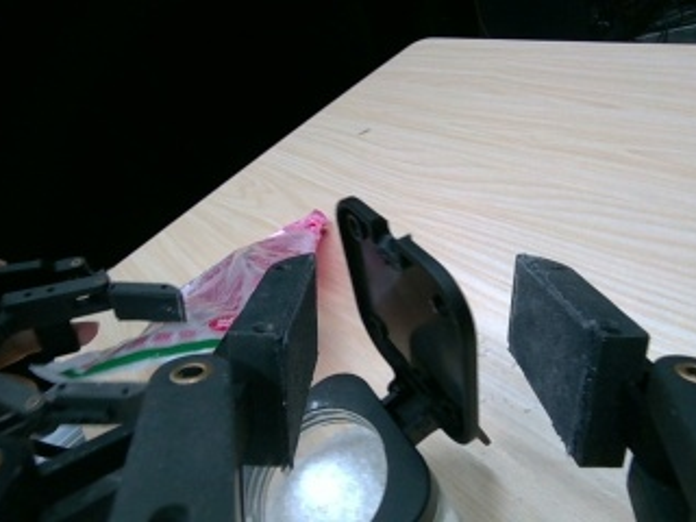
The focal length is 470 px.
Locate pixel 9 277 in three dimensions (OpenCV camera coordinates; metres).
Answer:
(-0.179, 0.009, 0.261)

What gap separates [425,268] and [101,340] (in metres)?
0.400

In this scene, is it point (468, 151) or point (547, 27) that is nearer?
point (468, 151)

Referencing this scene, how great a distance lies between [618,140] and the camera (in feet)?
1.201

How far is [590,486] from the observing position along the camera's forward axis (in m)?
0.210

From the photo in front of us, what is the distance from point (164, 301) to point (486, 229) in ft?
0.743

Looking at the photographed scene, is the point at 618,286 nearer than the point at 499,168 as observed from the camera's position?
Yes

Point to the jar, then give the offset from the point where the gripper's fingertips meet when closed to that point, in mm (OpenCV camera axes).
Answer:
(336, 475), offset (-20, 78, 74)

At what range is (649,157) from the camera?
0.339m

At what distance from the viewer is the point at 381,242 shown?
14.2cm

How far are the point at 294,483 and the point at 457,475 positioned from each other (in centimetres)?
9.3

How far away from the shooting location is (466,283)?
32.1 cm

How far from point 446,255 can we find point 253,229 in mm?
209

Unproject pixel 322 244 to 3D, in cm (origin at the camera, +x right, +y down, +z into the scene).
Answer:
(-2.1, -1.4, 41.3)

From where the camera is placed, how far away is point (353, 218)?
157mm

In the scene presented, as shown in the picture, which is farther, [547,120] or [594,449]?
[547,120]

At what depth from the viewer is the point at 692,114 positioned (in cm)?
35.5

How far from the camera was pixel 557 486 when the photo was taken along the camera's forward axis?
0.215m
